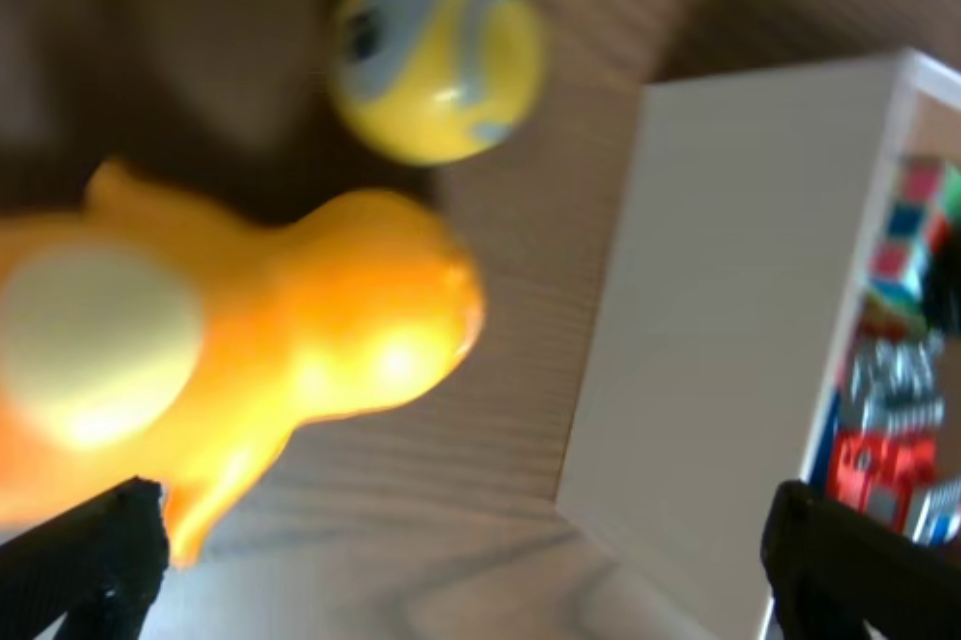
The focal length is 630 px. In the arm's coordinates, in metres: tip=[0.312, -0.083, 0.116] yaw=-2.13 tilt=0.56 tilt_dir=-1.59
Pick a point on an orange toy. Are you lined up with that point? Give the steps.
Orange toy: pixel (221, 358)
Where the gripper would land: (314, 381)
Error right in the image ≈ -0.022 m
Error up in the image ≈ 0.011 m
Image right, in the arm's axes = (cos(yaw), sin(yaw)) = (cos(-2.13), sin(-2.13)) = (-0.531, -0.848)
Image up, in the arm's axes = (-sin(yaw), cos(yaw)) = (0.848, -0.531)
Move = error right × image right + error up × image up = -0.022 × (-0.531, -0.848) + 0.011 × (0.848, -0.531) = (0.021, 0.013) m
New position = tip + move = (0.312, -0.083) + (0.021, 0.013) = (0.333, -0.070) m
Length of the move = √(0.021² + 0.013²) = 0.025 m
Lined up (within 0.02 m)? 0.025 ≥ 0.02, so no
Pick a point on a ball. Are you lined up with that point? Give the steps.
Ball: pixel (436, 53)
Where the gripper would land: (314, 381)
Error right in the image ≈ 0.033 m
Error up in the image ≈ 0.082 m
Image right, in the arm's axes = (cos(yaw), sin(yaw)) = (cos(-2.13), sin(-2.13)) = (-0.531, -0.848)
Image up, in the arm's axes = (-sin(yaw), cos(yaw)) = (0.848, -0.531)
Move = error right × image right + error up × image up = 0.033 × (-0.531, -0.848) + 0.082 × (0.848, -0.531) = (0.052, -0.072) m
New position = tip + move = (0.312, -0.083) + (0.052, -0.072) = (0.364, -0.155) m
Length of the move = √(0.052² + (-0.072)²) = 0.089 m
Lined up (within 0.02 m)? 0.089 ≥ 0.02, so no
